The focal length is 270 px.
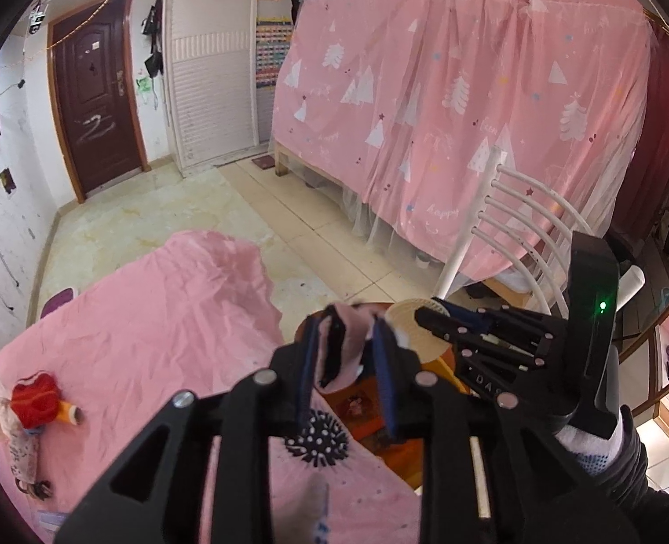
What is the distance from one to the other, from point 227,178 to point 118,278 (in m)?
2.009

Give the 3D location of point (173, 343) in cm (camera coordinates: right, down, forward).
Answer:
(-14.2, 6.3, 20.2)

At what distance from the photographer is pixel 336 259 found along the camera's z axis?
140.8 cm

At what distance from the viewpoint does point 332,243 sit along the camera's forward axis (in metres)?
1.486

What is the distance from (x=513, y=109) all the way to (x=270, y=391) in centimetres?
114.1

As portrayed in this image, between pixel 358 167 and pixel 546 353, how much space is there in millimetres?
1338

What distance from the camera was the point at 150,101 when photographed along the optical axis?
175.9 cm

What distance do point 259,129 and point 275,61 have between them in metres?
0.688

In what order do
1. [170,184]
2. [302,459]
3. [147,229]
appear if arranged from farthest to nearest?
[170,184] → [147,229] → [302,459]

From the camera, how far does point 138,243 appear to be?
4.680ft

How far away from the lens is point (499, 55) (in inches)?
24.74

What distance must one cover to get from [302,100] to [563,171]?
1.477m

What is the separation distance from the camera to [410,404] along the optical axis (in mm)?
70

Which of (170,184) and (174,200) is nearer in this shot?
(174,200)

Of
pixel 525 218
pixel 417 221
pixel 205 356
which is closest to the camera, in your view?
pixel 205 356

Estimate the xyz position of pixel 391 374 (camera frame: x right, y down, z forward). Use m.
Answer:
(0.018, 0.033, 0.082)

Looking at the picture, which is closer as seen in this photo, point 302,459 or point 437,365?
point 302,459

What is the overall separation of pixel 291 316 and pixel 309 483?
1.037 meters

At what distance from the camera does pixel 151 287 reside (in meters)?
0.243

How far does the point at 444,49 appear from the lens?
76.7cm

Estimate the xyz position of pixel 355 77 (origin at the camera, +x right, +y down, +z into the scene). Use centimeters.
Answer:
(10.2, -101.2, 114.8)

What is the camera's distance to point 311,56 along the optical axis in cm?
127.3
